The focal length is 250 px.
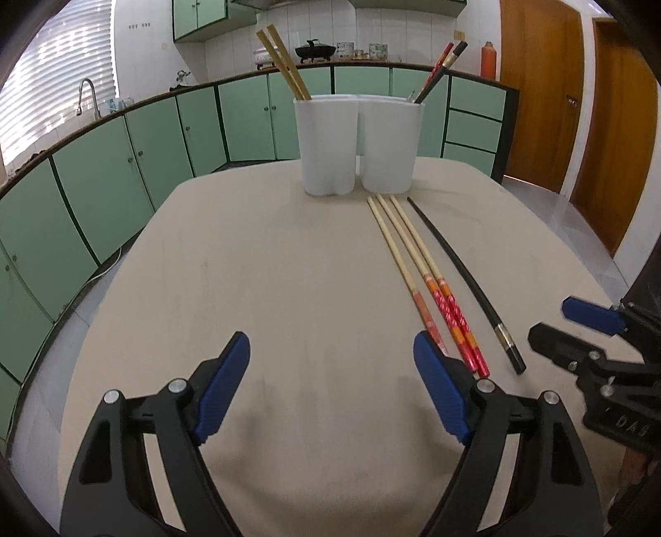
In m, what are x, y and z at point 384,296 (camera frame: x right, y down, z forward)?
(0.039, 0.019, 0.188)

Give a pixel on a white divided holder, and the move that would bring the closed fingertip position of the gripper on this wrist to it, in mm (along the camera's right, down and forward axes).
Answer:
[357,144], offset (29, -183, 141)

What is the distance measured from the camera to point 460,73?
102.9cm

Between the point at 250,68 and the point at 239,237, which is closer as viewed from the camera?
the point at 239,237

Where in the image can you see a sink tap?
[95,104]

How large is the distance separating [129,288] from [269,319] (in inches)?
6.75

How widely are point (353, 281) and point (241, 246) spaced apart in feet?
0.39

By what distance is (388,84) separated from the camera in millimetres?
1233

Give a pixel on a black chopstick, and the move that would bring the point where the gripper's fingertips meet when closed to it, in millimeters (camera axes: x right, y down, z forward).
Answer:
(461,268), offset (114, -37, 73)

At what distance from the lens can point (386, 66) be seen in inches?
45.19

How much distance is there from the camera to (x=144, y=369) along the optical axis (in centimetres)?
14.0

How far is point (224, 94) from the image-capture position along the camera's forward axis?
58.63 inches

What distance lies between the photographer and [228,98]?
1.51m

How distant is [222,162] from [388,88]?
1.43 meters

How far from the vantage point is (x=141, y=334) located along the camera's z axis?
16.2 cm

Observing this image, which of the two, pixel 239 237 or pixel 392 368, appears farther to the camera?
pixel 239 237

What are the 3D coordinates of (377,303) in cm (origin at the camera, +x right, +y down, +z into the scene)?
(3.3, 2.4, 18.3)

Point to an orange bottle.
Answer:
(488,59)

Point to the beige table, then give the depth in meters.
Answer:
(269, 269), 0.215 meters

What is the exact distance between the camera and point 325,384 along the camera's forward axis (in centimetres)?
13.9

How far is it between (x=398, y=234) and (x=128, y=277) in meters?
0.30

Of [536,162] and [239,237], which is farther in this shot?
[536,162]
